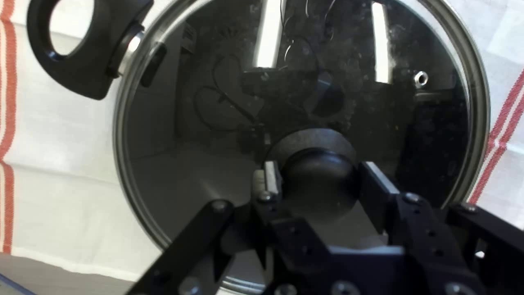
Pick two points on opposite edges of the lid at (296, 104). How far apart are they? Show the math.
Real span ≈ 25.2 cm
Opposite edges: (115, 131), (485, 78)
Span in the image = √((485 - 115)² + (131 - 78)²) = 374 px
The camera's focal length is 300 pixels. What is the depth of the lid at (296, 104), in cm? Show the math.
Distance from the camera = focal length · real span / span in the image = 300 · 25.2 / 374 = 20.2 cm
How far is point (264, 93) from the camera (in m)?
0.200
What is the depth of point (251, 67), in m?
0.196
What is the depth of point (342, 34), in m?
0.190
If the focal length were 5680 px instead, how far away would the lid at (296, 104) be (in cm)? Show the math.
Distance from the camera = focal length · real span / span in the image = 5680 · 25.2 / 374 = 382.7 cm
